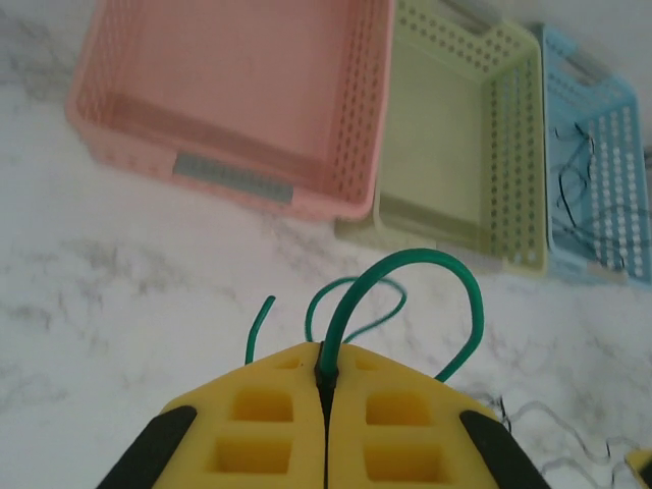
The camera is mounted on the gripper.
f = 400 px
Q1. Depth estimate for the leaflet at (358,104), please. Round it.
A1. not in the image

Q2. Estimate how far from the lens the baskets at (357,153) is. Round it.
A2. around 13in

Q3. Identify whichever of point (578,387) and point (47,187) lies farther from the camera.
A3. point (578,387)

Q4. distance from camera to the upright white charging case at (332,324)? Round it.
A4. not in this picture

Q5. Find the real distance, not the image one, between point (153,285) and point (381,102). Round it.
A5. around 9in

